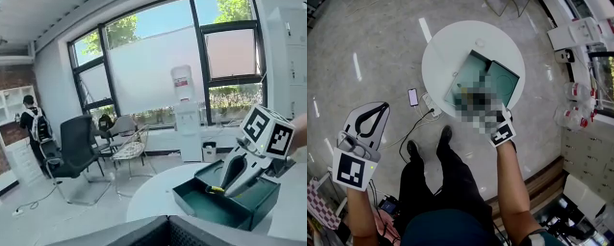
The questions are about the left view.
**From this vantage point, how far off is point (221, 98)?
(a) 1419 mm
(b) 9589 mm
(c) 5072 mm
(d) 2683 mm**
d

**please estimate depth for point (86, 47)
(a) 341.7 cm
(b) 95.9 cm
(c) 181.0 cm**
a

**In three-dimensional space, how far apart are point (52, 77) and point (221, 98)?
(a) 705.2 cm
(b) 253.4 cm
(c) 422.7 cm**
c

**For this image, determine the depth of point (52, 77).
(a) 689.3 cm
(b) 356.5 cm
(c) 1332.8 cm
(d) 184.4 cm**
b

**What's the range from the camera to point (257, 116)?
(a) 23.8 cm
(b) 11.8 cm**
a

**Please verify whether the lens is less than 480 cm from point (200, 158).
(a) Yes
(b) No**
a

